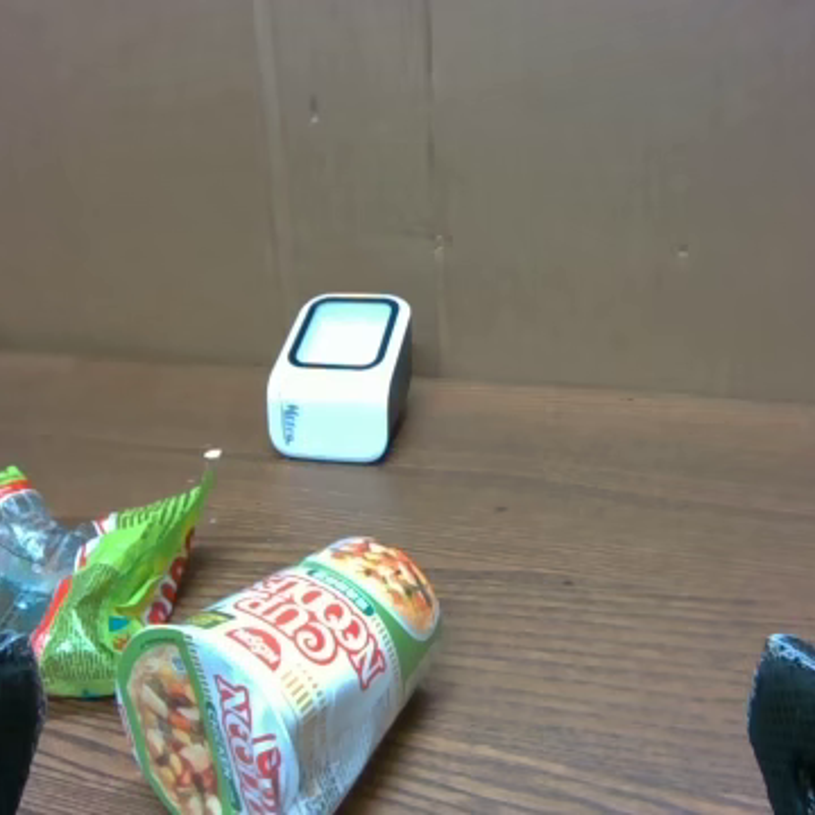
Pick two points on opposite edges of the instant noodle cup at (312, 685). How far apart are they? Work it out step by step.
True size: about 12.4 cm
Opposite edges: (141, 764), (440, 628)
Size in the image = sqrt((440 - 141)^2 + (764 - 628)^2) = 328 px
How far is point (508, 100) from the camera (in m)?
0.555
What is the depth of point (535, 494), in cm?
47.8
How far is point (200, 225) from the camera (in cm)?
68.1
